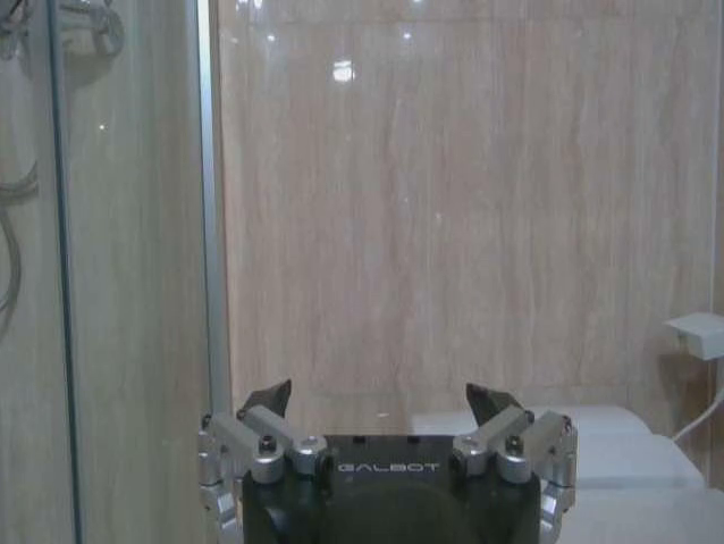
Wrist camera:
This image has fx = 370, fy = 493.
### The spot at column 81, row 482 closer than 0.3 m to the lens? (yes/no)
No.

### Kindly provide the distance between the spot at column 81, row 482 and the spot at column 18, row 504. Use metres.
0.085

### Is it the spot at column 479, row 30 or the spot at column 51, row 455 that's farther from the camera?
spot at column 479, row 30

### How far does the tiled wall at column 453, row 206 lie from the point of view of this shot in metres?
0.776

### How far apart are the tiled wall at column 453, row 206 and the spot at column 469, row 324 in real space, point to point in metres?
0.189

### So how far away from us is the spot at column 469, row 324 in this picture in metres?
0.774

